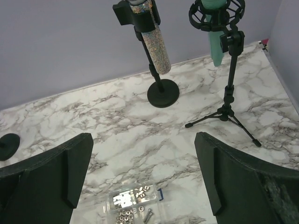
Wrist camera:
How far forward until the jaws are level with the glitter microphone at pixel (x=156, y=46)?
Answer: 11in
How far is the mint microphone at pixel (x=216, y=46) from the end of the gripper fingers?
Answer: 12in
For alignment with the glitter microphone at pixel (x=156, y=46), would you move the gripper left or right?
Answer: right
